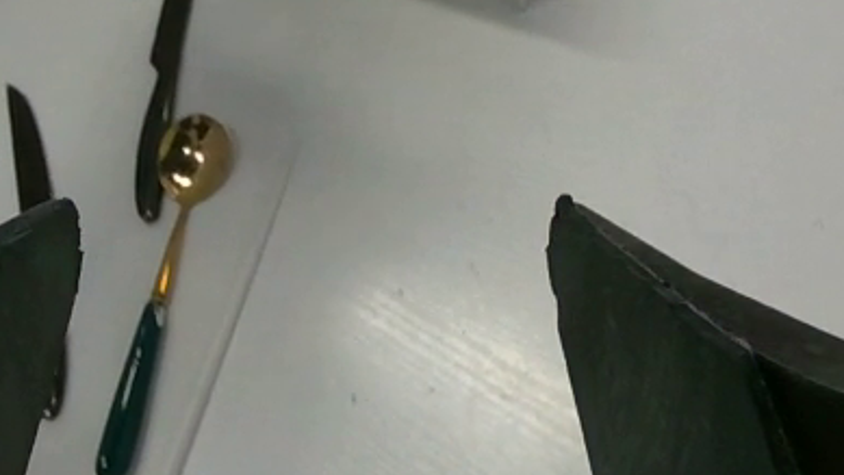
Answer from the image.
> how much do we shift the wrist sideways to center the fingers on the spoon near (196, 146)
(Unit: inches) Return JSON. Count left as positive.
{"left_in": 2.8}
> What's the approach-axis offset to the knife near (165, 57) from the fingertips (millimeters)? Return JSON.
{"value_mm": 265}
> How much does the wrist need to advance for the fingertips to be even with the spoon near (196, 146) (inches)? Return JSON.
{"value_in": 7.4}
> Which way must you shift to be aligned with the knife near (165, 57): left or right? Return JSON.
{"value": "left"}
